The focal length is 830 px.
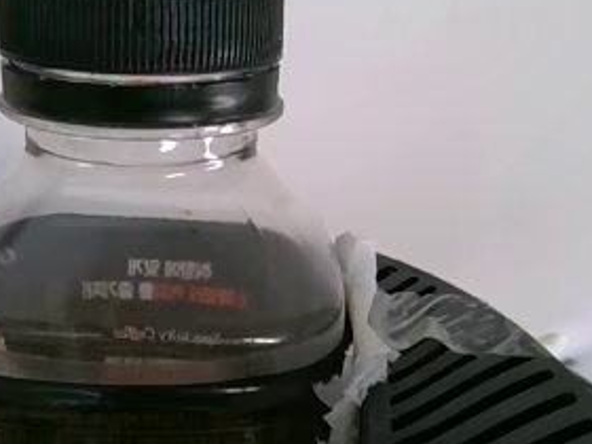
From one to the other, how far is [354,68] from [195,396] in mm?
662

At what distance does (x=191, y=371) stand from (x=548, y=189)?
1073 mm

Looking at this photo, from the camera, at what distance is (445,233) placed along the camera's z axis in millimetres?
1134

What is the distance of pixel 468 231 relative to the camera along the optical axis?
1.151 m

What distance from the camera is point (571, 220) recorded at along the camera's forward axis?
1.237 metres

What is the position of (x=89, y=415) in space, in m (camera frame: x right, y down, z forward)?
(-0.023, 0.021, 0.088)

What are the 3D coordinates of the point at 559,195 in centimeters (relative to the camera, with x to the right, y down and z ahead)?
(34.4, -3.3, 113.3)

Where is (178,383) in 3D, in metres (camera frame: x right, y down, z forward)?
(-0.013, 0.018, 0.089)

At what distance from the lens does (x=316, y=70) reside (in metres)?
0.722

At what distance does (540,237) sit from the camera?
49.59 inches

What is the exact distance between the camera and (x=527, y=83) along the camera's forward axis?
2.760 feet

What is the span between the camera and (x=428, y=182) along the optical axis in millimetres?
981

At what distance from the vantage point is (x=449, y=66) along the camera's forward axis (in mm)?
766

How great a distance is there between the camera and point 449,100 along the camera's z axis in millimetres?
822
